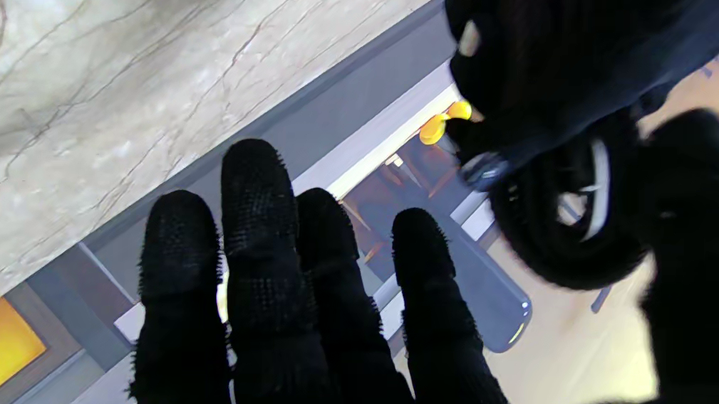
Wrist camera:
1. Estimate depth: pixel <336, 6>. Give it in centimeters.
~37.8 centimeters
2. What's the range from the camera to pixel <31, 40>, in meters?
~0.173 meters
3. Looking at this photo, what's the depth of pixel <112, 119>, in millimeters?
~263 millimeters
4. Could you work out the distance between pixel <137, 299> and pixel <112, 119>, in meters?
~0.191 meters
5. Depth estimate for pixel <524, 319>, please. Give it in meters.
~0.445 meters
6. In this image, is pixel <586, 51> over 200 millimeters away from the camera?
no
